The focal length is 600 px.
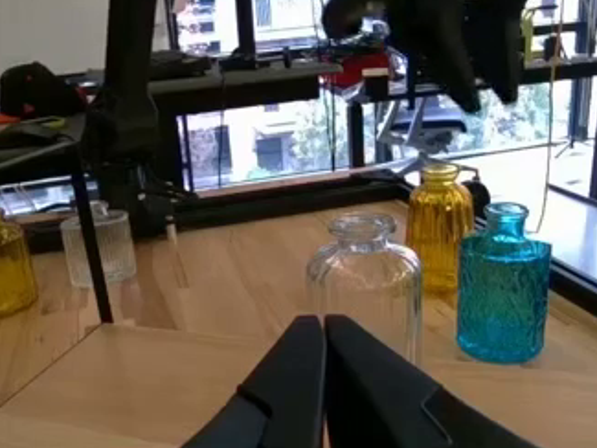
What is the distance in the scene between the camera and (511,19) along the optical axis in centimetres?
41.4

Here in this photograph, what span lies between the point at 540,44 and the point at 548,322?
2.69 metres

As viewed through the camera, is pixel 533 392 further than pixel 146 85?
No

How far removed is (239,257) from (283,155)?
2.78m

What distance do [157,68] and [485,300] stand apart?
0.87 meters

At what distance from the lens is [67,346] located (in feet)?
1.63

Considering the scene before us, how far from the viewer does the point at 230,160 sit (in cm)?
336.7

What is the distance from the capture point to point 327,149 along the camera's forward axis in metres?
3.37

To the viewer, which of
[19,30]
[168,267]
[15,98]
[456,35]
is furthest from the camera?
[19,30]

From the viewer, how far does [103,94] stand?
666mm

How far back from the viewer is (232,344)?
39.7 cm

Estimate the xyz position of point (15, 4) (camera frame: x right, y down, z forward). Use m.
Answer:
(-1.430, -1.106, 2.957)

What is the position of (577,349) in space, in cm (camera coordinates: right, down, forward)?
(20.5, 9.3, 44.9)

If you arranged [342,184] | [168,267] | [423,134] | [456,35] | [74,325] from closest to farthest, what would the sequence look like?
1. [456,35]
2. [74,325]
3. [168,267]
4. [342,184]
5. [423,134]

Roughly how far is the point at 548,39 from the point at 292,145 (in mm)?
1377

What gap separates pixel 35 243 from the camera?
72.1 cm

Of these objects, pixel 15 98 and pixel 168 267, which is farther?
pixel 15 98

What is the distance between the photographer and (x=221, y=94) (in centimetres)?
113.8

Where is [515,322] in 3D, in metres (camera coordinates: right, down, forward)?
(0.154, 0.071, 0.435)

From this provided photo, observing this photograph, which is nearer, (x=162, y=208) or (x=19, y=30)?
(x=162, y=208)

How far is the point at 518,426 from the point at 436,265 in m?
0.25

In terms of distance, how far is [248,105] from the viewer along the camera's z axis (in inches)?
45.94

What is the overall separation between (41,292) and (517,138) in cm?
350.1
